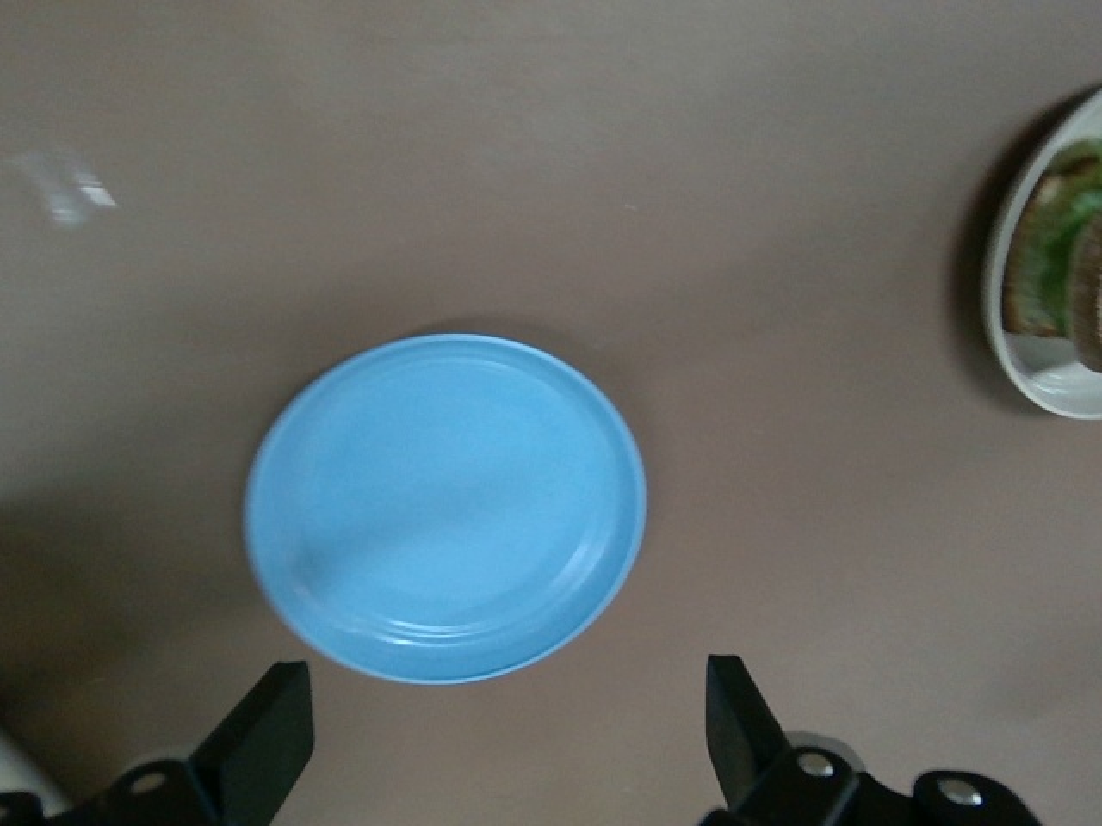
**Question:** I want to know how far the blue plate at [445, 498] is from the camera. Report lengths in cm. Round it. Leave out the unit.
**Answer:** 36

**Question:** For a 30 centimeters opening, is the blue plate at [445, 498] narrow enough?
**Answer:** yes

